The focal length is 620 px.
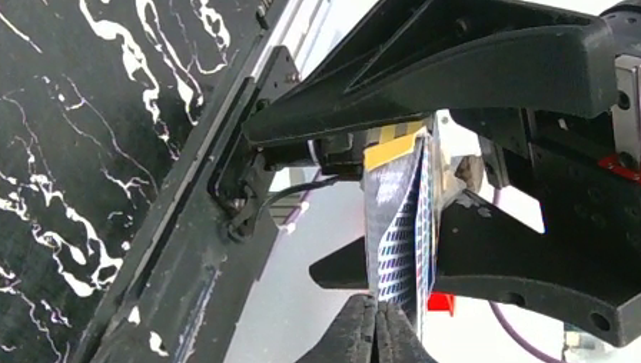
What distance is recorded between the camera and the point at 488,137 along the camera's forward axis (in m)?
0.228

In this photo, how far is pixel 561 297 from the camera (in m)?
0.199

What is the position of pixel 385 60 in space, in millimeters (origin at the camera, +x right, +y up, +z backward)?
(22, 39, -205)

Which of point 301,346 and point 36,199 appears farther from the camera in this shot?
point 301,346

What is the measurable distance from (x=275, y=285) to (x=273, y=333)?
0.159 ft

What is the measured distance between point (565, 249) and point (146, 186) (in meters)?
0.327

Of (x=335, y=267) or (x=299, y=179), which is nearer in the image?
(x=335, y=267)

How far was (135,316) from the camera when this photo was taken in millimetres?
445

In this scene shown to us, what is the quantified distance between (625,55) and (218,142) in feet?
1.345

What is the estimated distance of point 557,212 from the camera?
20.9 cm

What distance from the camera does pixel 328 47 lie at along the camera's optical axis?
76.0 cm

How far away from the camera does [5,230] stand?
1.156ft

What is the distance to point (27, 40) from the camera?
0.373 m

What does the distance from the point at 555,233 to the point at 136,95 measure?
1.077ft

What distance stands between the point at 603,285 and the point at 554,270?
0.017 m

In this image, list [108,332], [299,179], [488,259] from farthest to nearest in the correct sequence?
1. [299,179]
2. [108,332]
3. [488,259]

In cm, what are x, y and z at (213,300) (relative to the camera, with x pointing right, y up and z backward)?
(-8.8, -10.1, -52.4)

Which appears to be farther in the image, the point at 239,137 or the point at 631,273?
the point at 239,137

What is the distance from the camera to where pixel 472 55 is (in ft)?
0.551

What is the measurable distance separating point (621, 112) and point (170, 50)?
38.7 cm

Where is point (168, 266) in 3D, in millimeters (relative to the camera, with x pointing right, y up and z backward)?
(-114, -65, -480)

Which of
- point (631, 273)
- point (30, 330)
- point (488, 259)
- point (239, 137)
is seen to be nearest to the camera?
point (631, 273)

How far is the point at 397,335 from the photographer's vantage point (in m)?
0.108
